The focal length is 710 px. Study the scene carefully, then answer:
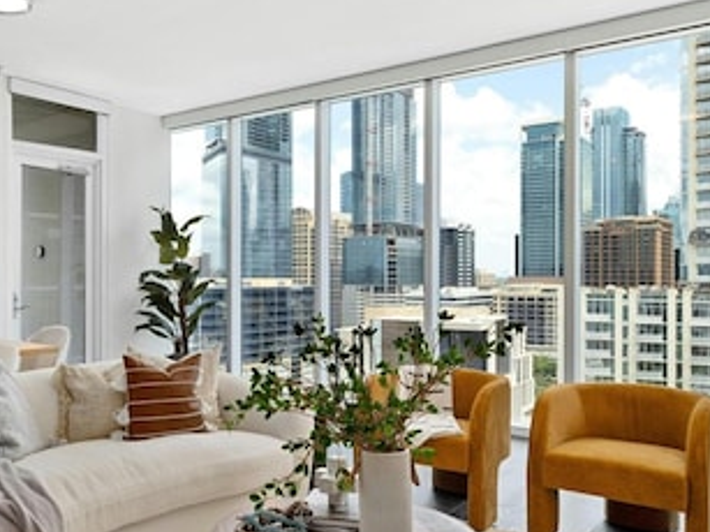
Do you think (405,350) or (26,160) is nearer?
(405,350)

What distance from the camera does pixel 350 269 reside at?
19.7 feet

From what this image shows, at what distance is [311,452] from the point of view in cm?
218

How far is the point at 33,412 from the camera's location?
2.85 m

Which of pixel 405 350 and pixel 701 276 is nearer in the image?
pixel 405 350

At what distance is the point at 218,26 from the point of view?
4.64 metres

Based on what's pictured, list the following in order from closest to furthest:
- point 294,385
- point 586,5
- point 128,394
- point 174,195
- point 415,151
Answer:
point 294,385 < point 128,394 < point 586,5 < point 415,151 < point 174,195

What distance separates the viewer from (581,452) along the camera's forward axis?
9.81ft

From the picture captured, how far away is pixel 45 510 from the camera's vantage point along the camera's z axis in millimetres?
2103

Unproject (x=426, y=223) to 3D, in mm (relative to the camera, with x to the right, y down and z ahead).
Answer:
(514, -312, 5532)

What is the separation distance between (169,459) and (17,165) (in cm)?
397

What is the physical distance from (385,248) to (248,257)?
4.89ft

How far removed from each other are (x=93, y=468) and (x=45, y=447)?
19.5 inches

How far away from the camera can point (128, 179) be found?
658 cm

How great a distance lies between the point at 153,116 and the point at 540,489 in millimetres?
5310

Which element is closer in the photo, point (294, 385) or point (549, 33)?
point (294, 385)

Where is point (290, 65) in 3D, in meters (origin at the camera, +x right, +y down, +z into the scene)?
(-0.52, -1.51, 5.52)

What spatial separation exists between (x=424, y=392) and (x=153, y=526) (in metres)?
1.33

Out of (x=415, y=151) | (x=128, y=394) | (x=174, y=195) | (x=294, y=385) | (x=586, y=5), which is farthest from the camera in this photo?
(x=174, y=195)

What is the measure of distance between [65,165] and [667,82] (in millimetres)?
4638

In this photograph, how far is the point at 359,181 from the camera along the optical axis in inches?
235

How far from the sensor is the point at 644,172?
15.9 feet

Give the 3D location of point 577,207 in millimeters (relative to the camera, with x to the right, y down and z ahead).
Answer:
(1436, -375, 4963)
